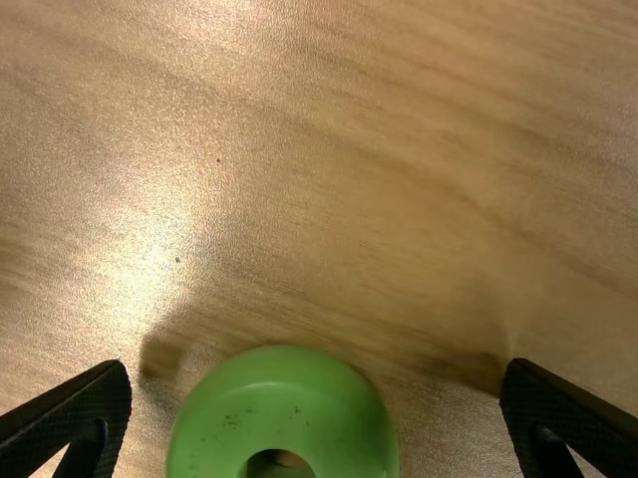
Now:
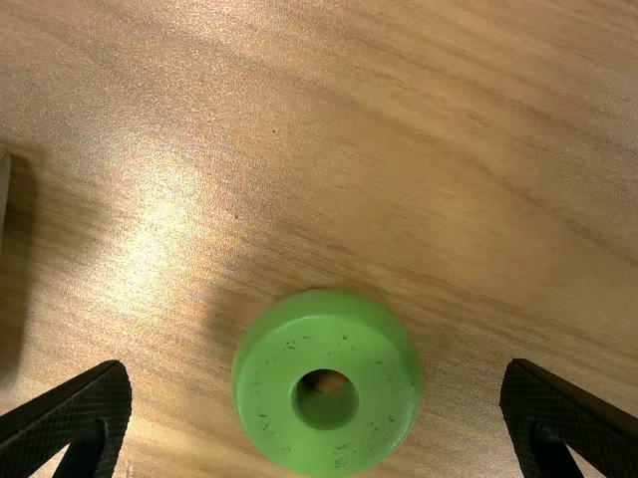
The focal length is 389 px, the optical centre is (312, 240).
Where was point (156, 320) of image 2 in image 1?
hidden
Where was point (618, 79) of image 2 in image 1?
[618, 92]
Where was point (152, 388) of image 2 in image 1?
hidden
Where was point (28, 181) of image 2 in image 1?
out of view
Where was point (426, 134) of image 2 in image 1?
[396, 161]
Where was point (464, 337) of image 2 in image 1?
[450, 398]
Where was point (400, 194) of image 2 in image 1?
[368, 231]
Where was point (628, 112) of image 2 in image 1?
[633, 130]
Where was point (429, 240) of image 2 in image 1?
[404, 284]
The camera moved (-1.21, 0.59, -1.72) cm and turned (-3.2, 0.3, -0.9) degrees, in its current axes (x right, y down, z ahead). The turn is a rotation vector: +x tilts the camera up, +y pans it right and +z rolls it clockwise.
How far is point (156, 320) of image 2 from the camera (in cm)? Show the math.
Match in image 1: hidden, so can't triangulate
Depth ≈ 12.2 cm
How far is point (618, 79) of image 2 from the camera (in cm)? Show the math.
Match in image 1: (618, 92)
Lens distortion: small
With the camera's turn undone = (618, 92) rotated by (3.2, -0.3, 0.9) degrees = (624, 72)
Disparity in y = 72 - 79 = -7 px, too small to triangulate
Depth ≈ 10.4 cm
